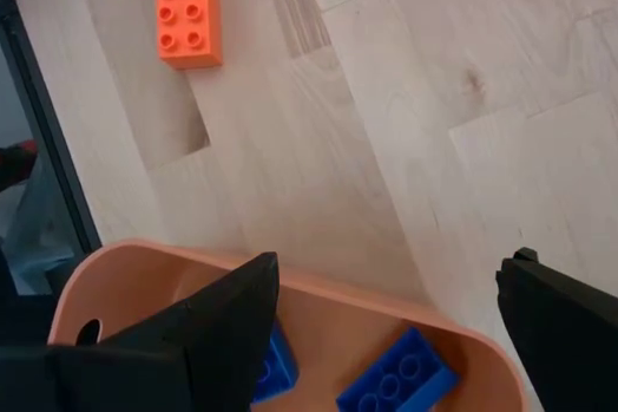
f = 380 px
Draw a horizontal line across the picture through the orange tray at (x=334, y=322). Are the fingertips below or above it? above
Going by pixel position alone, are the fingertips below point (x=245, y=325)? no
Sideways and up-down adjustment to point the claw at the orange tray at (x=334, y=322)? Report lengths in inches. left by 0.7, down by 3.9
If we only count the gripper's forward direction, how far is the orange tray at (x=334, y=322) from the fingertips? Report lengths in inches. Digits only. 4.0
